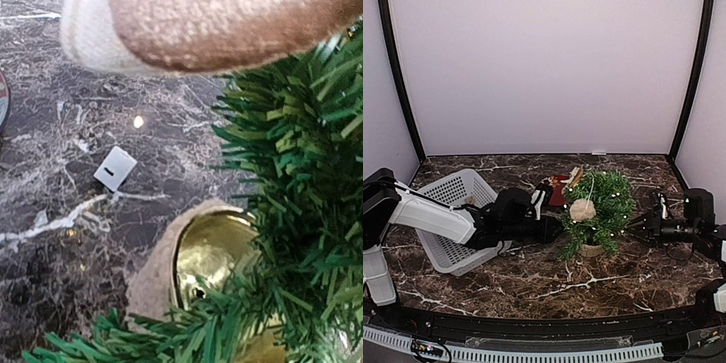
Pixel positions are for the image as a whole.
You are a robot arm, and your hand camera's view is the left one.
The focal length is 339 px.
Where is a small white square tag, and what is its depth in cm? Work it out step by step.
Location: (114, 168)
Opposite edges: (104, 161), (126, 177)
Size in the image = √((126 − 104)² + (177 − 161)²) = 27 px
Actual size ≈ 2.1 cm
Distance = focal length × actual size ÷ size in the image = 339 × 2.1 ÷ 27 = 26.4 cm
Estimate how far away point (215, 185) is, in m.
0.299
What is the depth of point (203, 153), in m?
0.315
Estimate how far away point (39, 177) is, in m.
0.218
